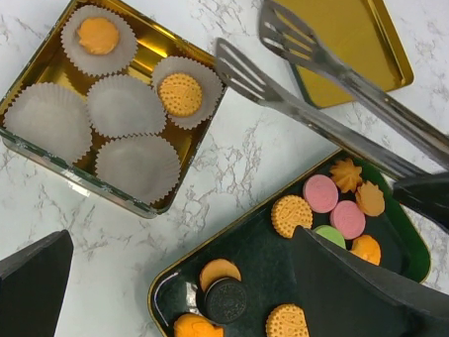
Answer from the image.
1. Are my finger tips less than 60 cm off from the gold tin near (49, 64)?
yes
2. How far sideways must you move the gripper to be aligned with the tray near (249, 243)?
7.2 cm to the right
3. What's the distance to the tray near (249, 243) from the camera position?
about 41.6 cm
4. is the round orange cookie near (287, 328) left of the jaws
no
